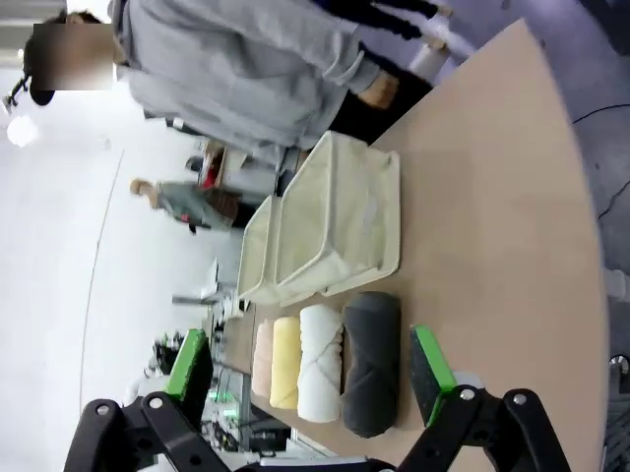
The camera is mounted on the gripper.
Between the point at (103, 162) and the point at (570, 269), the object deeper in the scene is the point at (103, 162).
The actual distance between the point at (427, 363) and the point at (103, 162) is close to 686.2 cm.
From the camera's viewpoint, the farther of the point at (427, 363) and the point at (60, 284) is the point at (60, 284).
Comparing the point at (473, 284) with the point at (362, 216), the object at greater depth is the point at (362, 216).
